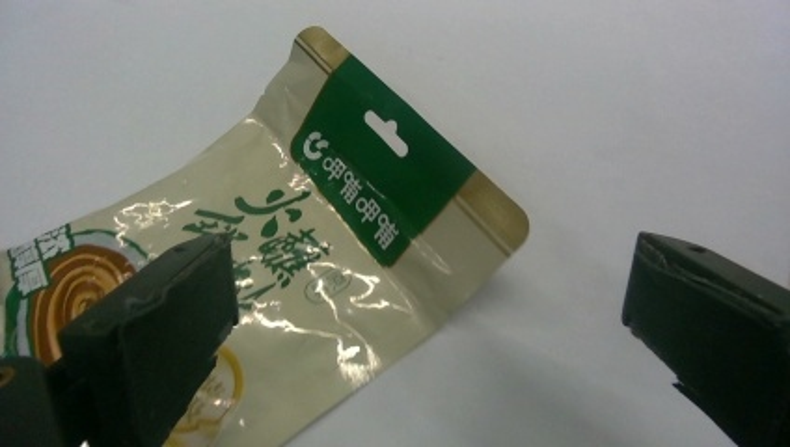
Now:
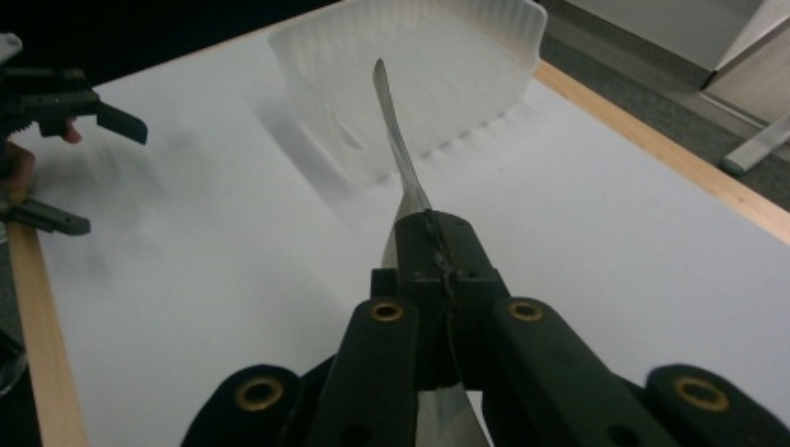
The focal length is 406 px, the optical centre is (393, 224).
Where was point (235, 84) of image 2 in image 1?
out of view
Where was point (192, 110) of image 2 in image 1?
out of view
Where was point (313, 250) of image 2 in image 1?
[74, 29]
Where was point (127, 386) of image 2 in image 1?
out of view
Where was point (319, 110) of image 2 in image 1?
out of view
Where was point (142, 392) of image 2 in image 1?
out of view
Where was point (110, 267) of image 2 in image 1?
out of view
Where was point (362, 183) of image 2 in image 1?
out of view
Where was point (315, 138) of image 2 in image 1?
out of view
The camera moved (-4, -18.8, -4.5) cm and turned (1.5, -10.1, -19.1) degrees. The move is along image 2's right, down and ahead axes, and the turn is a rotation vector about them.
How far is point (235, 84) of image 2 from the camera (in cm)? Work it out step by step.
Same point in image 1: out of view, so can't triangulate
Depth by eye ≈ 45.5 cm
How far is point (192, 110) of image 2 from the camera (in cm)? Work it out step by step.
Same point in image 1: out of view, so can't triangulate
Depth by eye ≈ 43.1 cm
